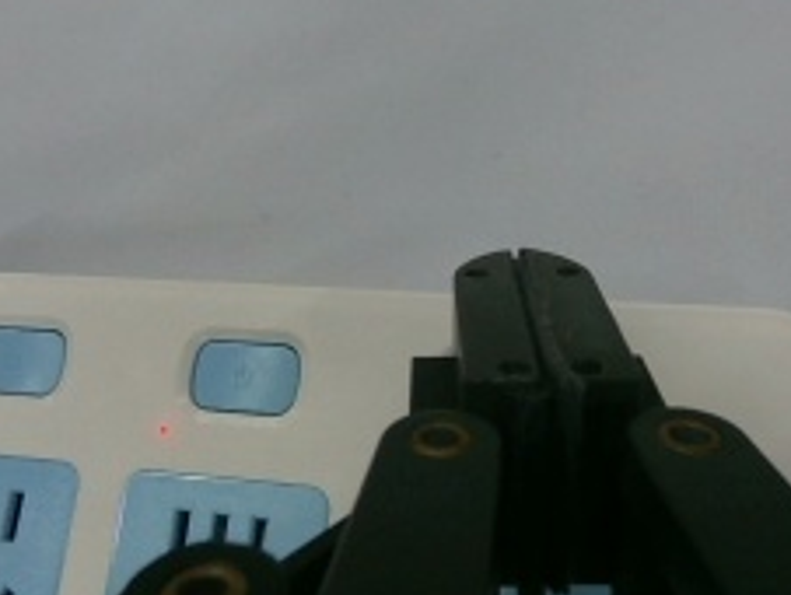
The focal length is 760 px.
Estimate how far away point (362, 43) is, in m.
0.17
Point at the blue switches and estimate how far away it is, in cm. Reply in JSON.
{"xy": [246, 376], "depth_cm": 12.2}
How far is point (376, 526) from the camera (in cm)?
5.9
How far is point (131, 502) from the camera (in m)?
0.12
